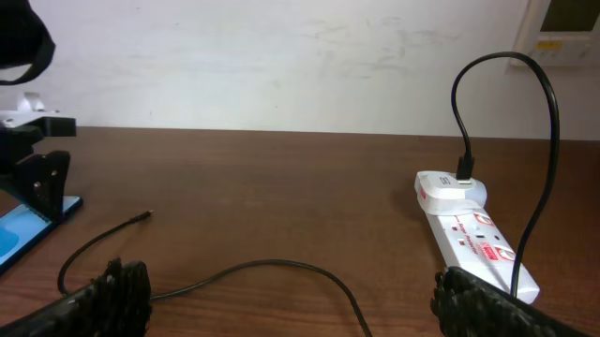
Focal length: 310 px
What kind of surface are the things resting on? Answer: A brown wooden-looking tabletop
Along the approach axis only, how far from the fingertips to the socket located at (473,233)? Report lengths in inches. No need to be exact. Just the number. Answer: 8
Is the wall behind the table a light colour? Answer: Yes, it is whitish.
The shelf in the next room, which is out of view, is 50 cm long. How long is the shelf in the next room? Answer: 50 cm
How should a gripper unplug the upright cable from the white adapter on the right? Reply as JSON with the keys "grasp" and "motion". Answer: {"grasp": "hold the black plug at the end of the cable, not the cord", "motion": "pull straight up while keeping the white adapter steady"}
